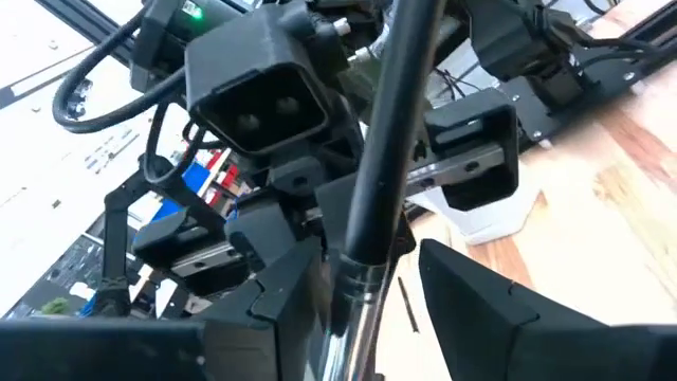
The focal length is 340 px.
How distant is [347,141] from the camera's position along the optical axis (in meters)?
0.16

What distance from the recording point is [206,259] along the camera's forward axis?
0.579 feet

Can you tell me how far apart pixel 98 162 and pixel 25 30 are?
67.37 inches

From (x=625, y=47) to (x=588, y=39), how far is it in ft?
0.15

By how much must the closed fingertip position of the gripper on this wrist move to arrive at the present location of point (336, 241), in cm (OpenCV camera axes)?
(-1.1, 0.1, 2.7)

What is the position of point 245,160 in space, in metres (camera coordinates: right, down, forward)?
(-0.043, -0.015, 0.161)

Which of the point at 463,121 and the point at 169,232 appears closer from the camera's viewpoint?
the point at 463,121

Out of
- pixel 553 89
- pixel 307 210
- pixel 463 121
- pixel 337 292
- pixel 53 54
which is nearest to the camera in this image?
pixel 337 292

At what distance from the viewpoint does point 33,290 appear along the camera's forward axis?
3.47m

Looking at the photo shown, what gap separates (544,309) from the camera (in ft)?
0.20

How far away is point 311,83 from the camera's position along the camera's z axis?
13.2 centimetres

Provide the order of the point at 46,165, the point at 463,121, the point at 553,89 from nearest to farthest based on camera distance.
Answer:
1. the point at 463,121
2. the point at 553,89
3. the point at 46,165

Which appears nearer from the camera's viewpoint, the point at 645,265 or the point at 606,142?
the point at 645,265

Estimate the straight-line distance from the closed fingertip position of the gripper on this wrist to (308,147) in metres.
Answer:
0.07

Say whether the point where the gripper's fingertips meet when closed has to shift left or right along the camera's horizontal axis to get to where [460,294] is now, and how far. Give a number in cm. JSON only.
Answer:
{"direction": "right", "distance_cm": 1.7}

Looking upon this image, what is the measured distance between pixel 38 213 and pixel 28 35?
6.085ft

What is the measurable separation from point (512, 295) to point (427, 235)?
0.48 meters

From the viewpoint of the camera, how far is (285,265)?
0.08m

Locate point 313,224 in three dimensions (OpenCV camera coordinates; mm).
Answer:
(-12, 15, 165)

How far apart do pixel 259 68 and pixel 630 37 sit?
51.0cm

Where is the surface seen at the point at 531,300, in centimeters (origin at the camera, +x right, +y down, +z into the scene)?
(3.7, 2.0, 6.5)

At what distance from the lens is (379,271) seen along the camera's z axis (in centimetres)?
8.9

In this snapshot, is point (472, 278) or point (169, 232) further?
point (169, 232)

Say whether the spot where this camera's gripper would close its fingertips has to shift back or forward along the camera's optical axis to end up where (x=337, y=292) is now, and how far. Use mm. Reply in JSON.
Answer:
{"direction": "back", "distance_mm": 18}

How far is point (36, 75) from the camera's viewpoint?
2398mm

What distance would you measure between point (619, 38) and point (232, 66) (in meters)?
0.52

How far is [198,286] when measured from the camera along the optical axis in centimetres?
19.2
